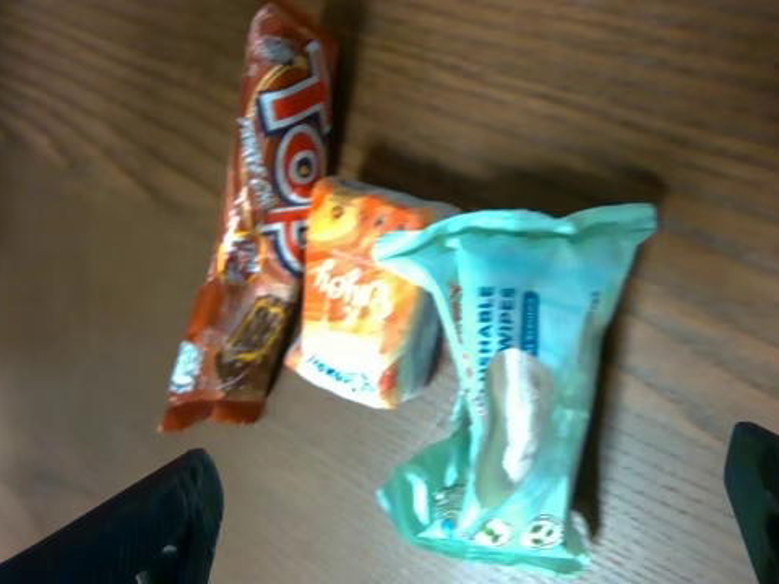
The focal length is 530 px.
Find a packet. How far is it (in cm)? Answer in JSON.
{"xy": [362, 349], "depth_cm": 17.9}
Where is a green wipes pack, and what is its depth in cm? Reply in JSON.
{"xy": [521, 270], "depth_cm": 14.7}
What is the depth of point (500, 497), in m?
0.151
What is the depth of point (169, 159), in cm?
25.6
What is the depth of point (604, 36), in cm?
16.8
